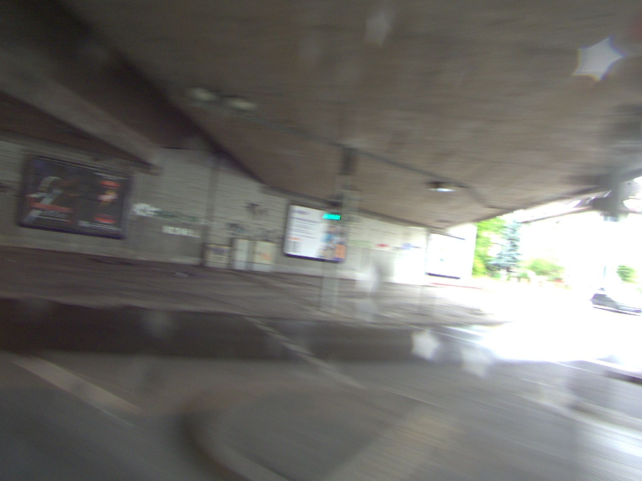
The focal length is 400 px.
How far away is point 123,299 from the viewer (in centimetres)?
782

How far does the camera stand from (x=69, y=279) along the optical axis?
9062 millimetres

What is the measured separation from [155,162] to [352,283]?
1089cm

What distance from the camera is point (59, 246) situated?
1562cm

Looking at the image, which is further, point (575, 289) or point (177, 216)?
point (575, 289)

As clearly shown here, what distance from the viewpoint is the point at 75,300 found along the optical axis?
24.4ft

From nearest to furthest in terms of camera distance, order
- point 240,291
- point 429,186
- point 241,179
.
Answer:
point 240,291, point 429,186, point 241,179

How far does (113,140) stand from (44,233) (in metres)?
4.86

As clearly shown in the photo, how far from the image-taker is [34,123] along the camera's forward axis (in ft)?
40.8

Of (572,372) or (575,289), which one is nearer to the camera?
(572,372)

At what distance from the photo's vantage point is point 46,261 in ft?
39.1

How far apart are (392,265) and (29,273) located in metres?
19.4

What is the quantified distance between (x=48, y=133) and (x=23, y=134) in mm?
1861

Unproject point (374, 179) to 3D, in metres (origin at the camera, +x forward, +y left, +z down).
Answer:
(14.52, -1.91, -2.12)

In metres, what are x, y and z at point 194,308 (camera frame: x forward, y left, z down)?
(8.03, 2.62, 1.35)

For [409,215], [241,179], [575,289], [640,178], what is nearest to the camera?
[640,178]

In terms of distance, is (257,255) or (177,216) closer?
(177,216)

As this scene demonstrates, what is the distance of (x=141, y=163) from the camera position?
17.1m

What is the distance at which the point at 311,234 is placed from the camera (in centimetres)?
2164

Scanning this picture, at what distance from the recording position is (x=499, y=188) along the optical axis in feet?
42.3

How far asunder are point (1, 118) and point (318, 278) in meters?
14.2

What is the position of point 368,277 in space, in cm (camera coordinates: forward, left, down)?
(2384, -282, 212)

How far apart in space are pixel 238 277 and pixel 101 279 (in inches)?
229
